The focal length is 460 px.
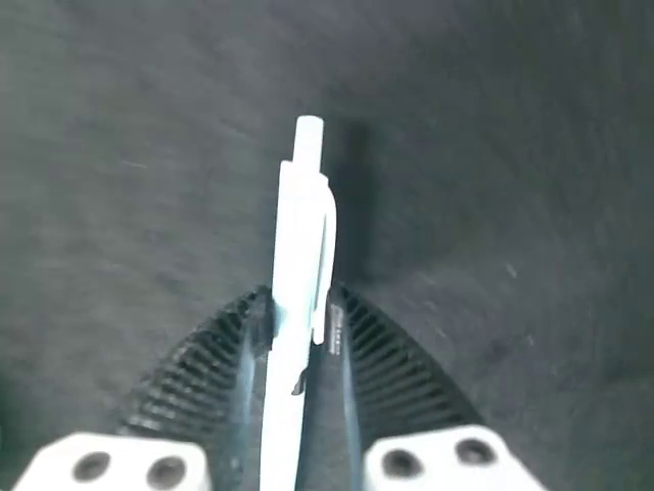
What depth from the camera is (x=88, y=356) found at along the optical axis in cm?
14.9

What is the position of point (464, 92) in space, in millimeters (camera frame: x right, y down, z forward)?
(34, -36, 112)

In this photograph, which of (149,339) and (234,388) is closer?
(234,388)

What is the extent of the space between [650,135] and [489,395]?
8.4cm

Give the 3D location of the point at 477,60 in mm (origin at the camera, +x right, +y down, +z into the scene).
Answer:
(37, -42, 109)

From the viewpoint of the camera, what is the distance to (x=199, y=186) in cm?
12.5

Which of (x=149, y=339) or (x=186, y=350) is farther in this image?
(x=149, y=339)

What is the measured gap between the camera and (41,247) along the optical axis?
0.445 ft

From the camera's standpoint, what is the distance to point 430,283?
0.132 m

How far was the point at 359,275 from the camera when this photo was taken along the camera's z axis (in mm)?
132

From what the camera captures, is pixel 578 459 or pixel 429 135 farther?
pixel 578 459

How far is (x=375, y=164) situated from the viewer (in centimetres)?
12.0

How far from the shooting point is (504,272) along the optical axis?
128 millimetres

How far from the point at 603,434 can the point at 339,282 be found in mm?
101

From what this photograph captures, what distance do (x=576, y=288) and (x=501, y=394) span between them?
4.0 centimetres

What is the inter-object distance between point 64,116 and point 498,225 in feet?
0.385

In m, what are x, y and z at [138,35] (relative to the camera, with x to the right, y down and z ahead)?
(-0.044, -0.050, 0.113)

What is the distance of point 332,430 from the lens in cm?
15.4

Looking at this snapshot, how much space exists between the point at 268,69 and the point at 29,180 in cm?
7.4

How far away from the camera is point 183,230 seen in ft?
0.429

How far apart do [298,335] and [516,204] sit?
0.224 ft
